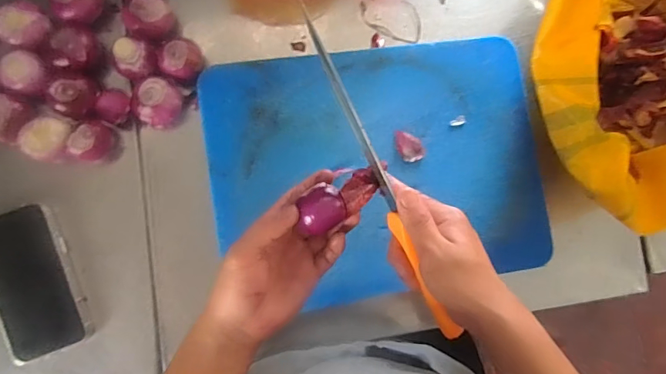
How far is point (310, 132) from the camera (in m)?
0.531
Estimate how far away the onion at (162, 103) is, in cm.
51.9
